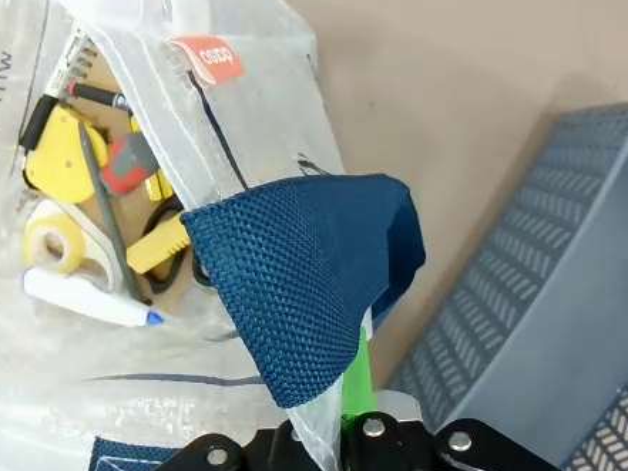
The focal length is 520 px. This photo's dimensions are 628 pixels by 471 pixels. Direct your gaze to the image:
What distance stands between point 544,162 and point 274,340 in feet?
1.039

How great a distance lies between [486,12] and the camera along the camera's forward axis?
0.342 m

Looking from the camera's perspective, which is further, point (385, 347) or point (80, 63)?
point (385, 347)

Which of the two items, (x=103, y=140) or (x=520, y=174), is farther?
(x=520, y=174)

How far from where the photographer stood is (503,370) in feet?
1.319

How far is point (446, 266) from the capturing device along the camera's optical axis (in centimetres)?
38.2

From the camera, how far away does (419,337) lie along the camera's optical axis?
389 mm

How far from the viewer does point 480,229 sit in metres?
0.377

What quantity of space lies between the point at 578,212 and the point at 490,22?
0.171 m

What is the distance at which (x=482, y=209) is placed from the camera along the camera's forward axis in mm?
373

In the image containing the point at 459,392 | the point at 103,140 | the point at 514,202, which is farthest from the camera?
the point at 514,202

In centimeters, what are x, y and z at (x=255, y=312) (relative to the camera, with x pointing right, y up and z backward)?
(-1.0, -1.3, -8.4)

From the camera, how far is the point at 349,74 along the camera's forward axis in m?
0.351

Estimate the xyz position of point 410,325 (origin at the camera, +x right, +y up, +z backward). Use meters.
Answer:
(0.075, -0.069, -0.391)

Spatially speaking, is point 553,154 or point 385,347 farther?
point 385,347

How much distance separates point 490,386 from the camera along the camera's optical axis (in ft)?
1.327

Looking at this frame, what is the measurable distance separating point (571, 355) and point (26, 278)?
437mm

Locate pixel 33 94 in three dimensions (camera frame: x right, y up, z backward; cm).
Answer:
(-18.7, 9.6, -30.4)

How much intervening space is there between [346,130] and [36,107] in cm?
21.6

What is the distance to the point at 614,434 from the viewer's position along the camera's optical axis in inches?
15.11

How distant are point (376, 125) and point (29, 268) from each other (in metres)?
0.269

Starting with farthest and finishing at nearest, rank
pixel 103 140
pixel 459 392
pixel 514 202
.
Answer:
pixel 514 202 > pixel 103 140 > pixel 459 392

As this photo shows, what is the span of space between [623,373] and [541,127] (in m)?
0.240
